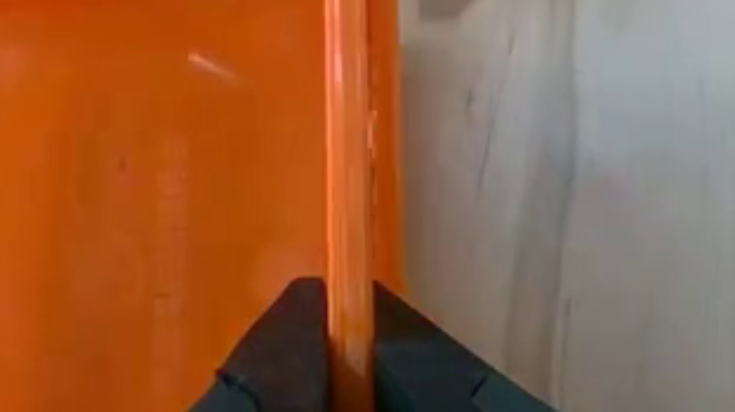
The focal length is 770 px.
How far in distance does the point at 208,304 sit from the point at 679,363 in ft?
0.326

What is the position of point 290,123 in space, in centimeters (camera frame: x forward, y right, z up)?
(16.3, -1.7, 1.8)

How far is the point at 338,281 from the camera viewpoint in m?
0.088

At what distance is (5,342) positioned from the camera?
0.161 m

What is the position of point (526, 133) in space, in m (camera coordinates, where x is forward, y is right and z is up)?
(0.188, 0.037, 0.018)

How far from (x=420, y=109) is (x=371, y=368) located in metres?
0.120

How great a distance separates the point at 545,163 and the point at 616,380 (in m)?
0.051

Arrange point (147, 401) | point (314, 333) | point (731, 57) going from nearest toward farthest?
point (314, 333)
point (147, 401)
point (731, 57)

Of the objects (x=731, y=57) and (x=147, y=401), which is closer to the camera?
(x=147, y=401)

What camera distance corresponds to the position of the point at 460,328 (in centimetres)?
18.0

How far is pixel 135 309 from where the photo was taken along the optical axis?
159 mm

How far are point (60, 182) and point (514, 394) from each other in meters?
0.127

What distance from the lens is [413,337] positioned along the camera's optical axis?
3.34 inches

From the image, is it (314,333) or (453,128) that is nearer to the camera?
(314,333)

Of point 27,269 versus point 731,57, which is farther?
point 731,57

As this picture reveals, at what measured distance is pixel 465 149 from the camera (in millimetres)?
190

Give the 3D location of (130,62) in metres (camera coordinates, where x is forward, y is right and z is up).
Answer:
(0.169, -0.055, 0.033)

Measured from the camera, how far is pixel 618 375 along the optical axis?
0.560 feet

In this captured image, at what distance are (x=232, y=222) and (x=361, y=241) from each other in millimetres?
76

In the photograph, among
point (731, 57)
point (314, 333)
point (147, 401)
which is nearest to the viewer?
point (314, 333)

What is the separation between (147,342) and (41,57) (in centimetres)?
7.3

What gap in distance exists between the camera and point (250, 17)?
6.63 inches

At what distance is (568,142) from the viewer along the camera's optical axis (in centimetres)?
18.6
